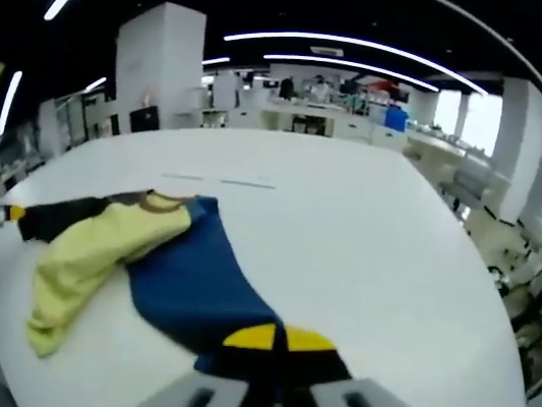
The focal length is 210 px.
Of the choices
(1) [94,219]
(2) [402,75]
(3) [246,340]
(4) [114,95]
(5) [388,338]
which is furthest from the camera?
(2) [402,75]

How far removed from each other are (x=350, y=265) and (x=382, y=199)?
0.780 ft

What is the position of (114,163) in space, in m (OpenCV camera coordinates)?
(-0.585, -0.169, 0.639)

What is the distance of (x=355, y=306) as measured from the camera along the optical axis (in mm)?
197

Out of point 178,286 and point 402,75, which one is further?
point 402,75

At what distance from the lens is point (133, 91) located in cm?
221.9

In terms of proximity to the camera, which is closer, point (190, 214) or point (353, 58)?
point (190, 214)

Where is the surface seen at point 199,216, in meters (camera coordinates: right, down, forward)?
(-0.110, 0.018, 0.320)

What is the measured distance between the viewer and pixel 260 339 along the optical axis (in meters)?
0.086

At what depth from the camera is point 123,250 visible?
0.211 m

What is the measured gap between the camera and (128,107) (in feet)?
7.670

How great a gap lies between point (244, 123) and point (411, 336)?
2407 mm

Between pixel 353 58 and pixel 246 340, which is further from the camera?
pixel 353 58

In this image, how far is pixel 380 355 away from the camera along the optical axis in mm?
143

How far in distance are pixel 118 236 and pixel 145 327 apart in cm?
17.3

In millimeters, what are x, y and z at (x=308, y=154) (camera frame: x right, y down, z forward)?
(121, -162, 678)

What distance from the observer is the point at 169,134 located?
1006 mm

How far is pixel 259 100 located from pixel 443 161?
241.6 cm

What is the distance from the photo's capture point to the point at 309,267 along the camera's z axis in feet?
0.819

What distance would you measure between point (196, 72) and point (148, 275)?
11.373 ft

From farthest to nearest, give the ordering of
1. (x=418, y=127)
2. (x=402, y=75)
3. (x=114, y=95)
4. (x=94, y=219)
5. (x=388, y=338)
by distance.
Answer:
(x=402, y=75) > (x=418, y=127) > (x=114, y=95) > (x=94, y=219) > (x=388, y=338)

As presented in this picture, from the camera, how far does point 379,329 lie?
0.169 metres

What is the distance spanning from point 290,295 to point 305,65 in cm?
729.1
